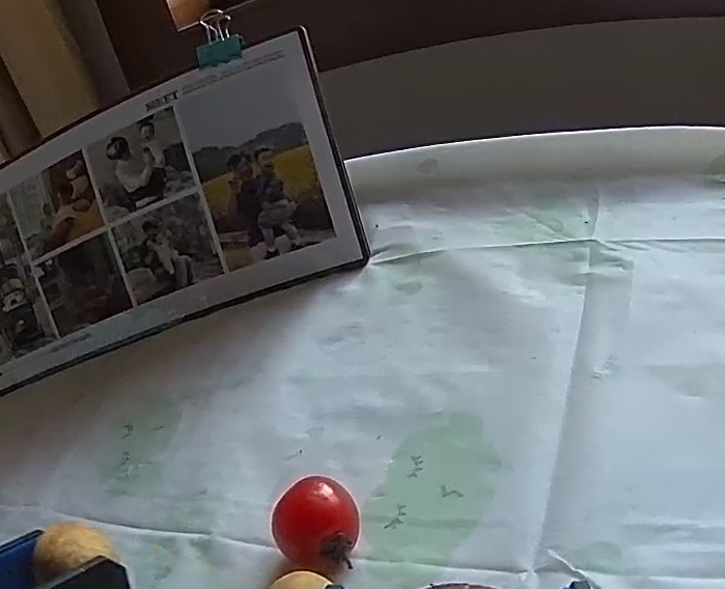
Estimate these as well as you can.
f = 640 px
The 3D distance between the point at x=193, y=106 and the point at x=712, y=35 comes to 50.0 cm.
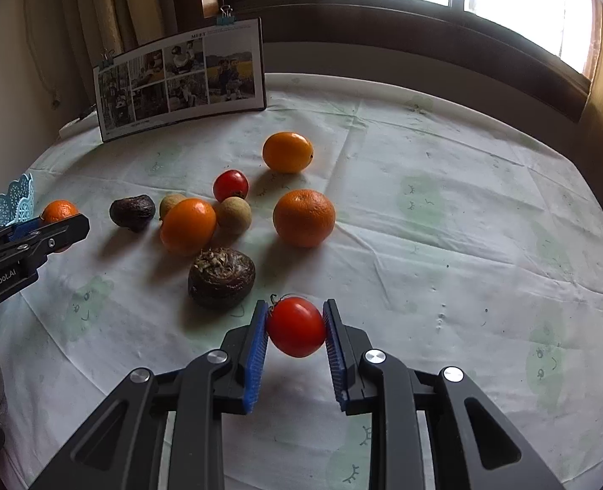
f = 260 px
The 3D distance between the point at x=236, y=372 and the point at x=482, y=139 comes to 39.9 cm.
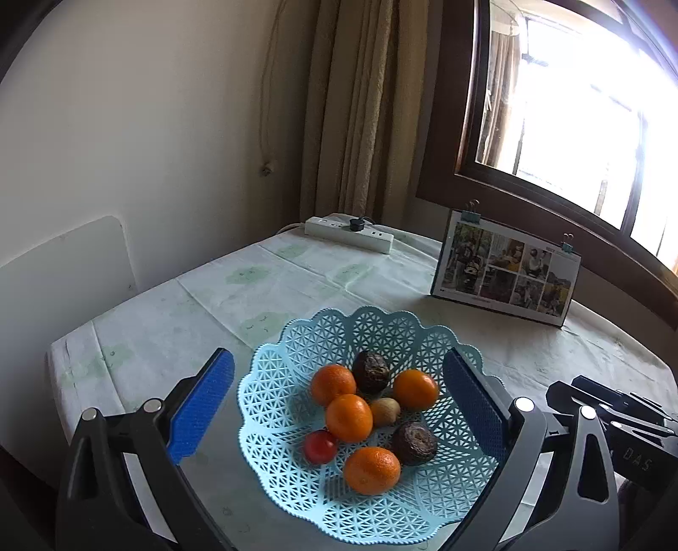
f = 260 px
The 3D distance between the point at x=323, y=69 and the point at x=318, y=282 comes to 72.6 cm.
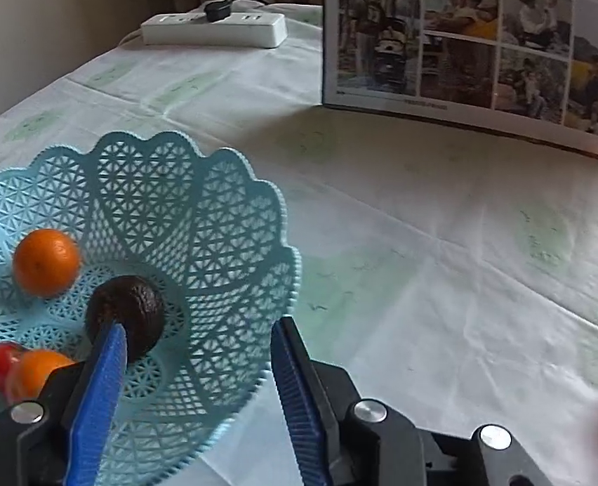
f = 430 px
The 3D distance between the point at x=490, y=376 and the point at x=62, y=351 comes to 21.9 cm.
